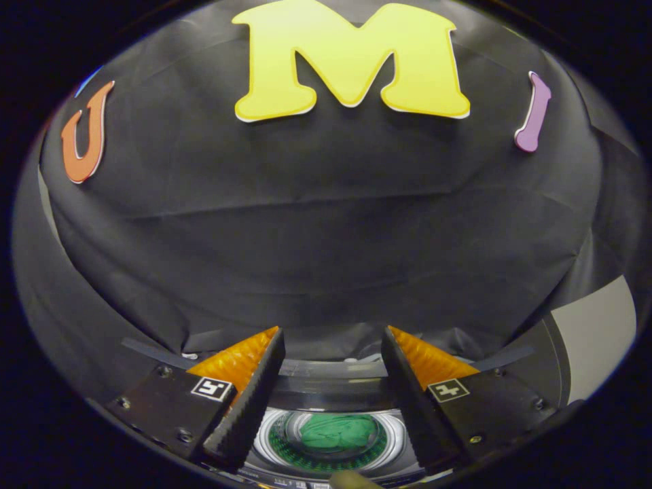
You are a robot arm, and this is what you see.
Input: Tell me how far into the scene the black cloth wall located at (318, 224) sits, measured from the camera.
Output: 40.7 cm, roughly.
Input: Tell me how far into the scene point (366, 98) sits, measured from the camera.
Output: 24.5 cm, roughly.
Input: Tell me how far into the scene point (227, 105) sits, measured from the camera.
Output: 23.8 cm, roughly.
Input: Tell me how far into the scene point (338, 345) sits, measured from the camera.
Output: 68.4 cm, roughly.
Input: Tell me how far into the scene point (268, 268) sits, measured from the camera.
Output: 48.5 cm, roughly.
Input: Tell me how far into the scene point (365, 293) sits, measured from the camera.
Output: 56.1 cm, roughly.
